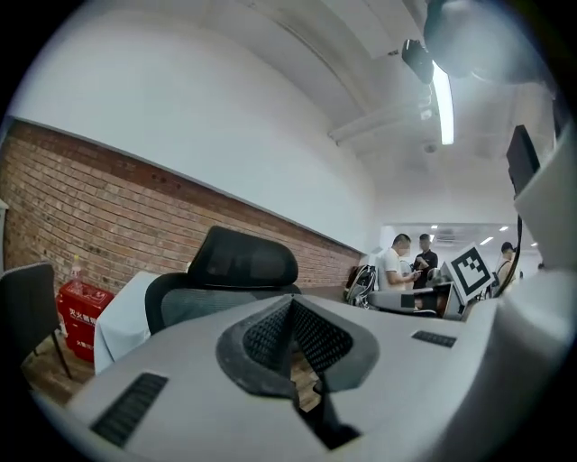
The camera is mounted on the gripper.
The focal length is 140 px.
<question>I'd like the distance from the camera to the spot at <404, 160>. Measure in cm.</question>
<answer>179.2</answer>
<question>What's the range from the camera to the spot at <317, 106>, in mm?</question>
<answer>1405</answer>
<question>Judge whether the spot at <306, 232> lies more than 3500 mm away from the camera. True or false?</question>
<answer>False</answer>
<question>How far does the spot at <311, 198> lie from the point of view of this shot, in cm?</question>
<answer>134.8</answer>
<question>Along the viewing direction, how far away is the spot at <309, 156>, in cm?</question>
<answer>132.0</answer>
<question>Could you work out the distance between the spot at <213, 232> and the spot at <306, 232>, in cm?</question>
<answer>125.0</answer>
